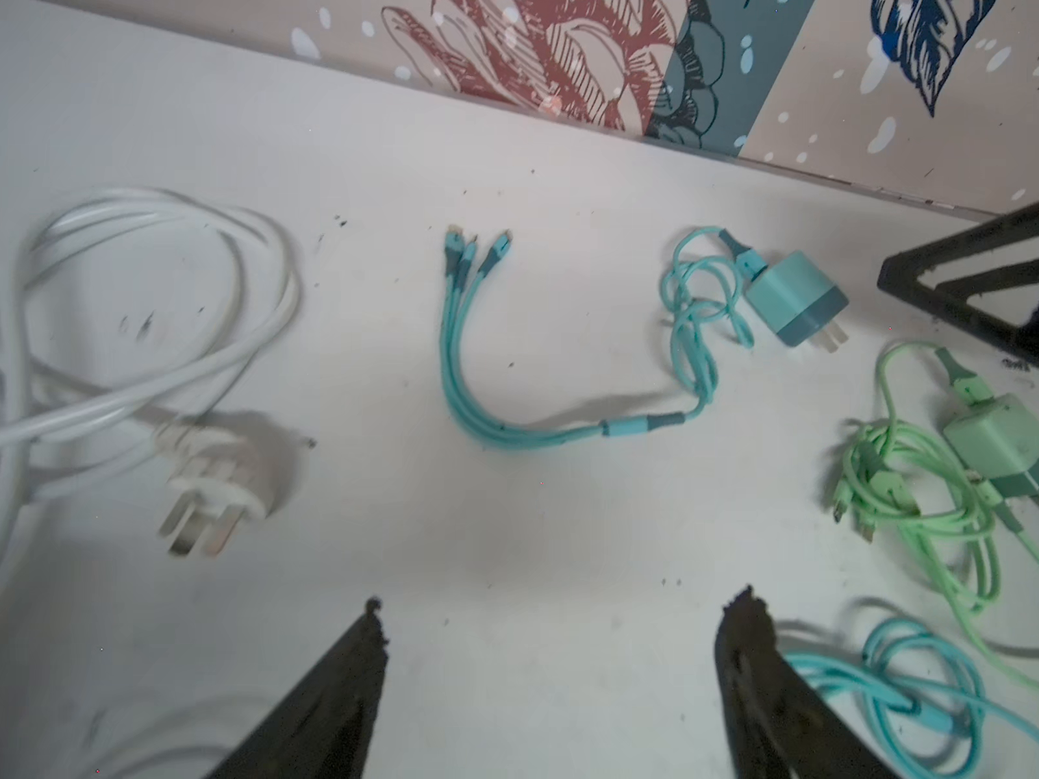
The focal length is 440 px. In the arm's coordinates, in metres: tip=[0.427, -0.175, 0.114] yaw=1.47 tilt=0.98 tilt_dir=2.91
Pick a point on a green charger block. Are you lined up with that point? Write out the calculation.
Green charger block: pixel (1001, 439)
Where the gripper would land if lowered vertically: (493, 637)
Gap right in the image ~ 0.278 m
Gap up in the image ~ 0.088 m
Image right, in the arm's axes = (cos(yaw), sin(yaw)) = (cos(1.47), sin(1.47)) = (0.101, 0.995)
Image up, in the arm's axes = (-sin(yaw), cos(yaw)) = (-0.995, 0.101)
Move = gap right * image right + gap up * image up = 0.278 * (0.101, 0.995) + 0.088 * (-0.995, 0.101) = (-0.059, 0.285) m
New position = tip + move = (0.427, -0.175) + (-0.059, 0.285) = (0.368, 0.110) m
Distance to move = sqrt((-0.059)**2 + 0.285**2) = 0.291 m
Lined up (within 0.02 m)? 0.291 >= 0.02, so no
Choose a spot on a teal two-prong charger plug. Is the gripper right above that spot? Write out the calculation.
Teal two-prong charger plug: pixel (793, 296)
Where the gripper would land if lowered vertically: (493, 637)
Gap right in the image ~ 0.170 m
Gap up in the image ~ 0.168 m
Image right, in the arm's axes = (cos(yaw), sin(yaw)) = (cos(1.47), sin(1.47)) = (0.101, 0.995)
Image up, in the arm's axes = (-sin(yaw), cos(yaw)) = (-0.995, 0.101)
Move = gap right * image right + gap up * image up = 0.170 * (0.101, 0.995) + 0.168 * (-0.995, 0.101) = (-0.150, 0.186) m
New position = tip + move = (0.427, -0.175) + (-0.150, 0.186) = (0.277, 0.011) m
Distance to move = sqrt((-0.150)**2 + 0.186**2) = 0.239 m
Lined up (within 0.02 m)? 0.239 >= 0.02, so no
